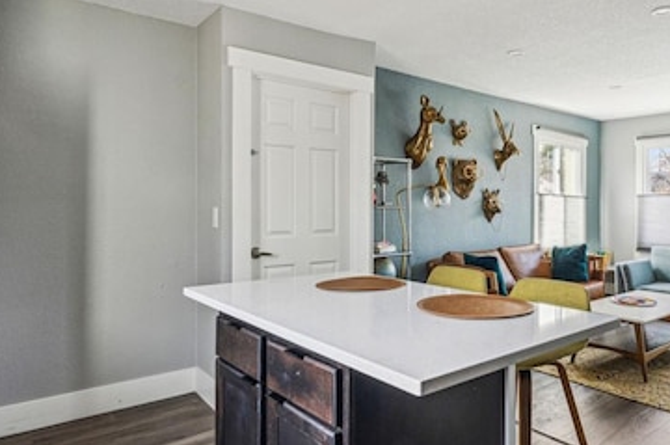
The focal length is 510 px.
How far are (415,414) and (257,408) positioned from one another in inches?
23.6

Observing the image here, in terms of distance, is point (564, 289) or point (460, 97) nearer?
point (564, 289)

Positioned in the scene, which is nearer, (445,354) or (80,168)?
(445,354)

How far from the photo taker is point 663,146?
5858 millimetres

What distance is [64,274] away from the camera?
10.9ft

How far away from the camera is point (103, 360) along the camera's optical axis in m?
3.43

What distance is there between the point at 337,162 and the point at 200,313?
137 cm

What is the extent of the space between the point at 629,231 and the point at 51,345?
631 cm

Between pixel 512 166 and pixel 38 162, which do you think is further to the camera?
pixel 512 166

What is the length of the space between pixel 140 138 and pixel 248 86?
78cm

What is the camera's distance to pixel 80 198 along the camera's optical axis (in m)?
3.37

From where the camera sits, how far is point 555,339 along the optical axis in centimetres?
124

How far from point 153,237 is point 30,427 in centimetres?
121

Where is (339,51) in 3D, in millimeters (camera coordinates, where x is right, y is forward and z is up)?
(66, 3668, 1216)

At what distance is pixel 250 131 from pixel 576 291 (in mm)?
2216

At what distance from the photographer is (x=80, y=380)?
337 centimetres

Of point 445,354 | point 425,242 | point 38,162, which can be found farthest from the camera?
point 425,242

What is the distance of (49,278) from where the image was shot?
3.29 m

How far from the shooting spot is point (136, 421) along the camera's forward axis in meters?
3.26

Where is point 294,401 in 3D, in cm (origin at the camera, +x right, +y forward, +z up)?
(-10, 152, -51)

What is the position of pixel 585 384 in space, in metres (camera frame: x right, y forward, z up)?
(1.70, 3.20, -1.10)

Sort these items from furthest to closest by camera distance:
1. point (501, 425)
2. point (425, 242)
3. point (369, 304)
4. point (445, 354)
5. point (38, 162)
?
point (425, 242)
point (38, 162)
point (369, 304)
point (501, 425)
point (445, 354)

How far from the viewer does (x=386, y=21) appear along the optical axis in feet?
11.0
